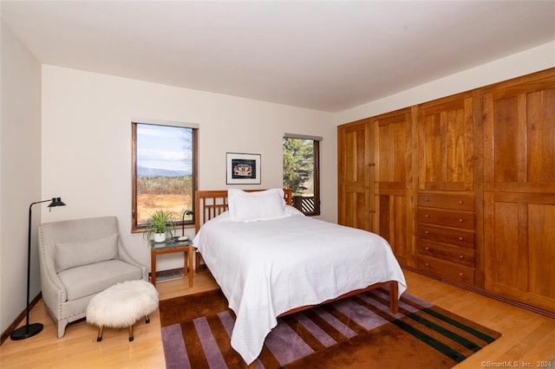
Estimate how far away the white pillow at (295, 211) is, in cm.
370.4
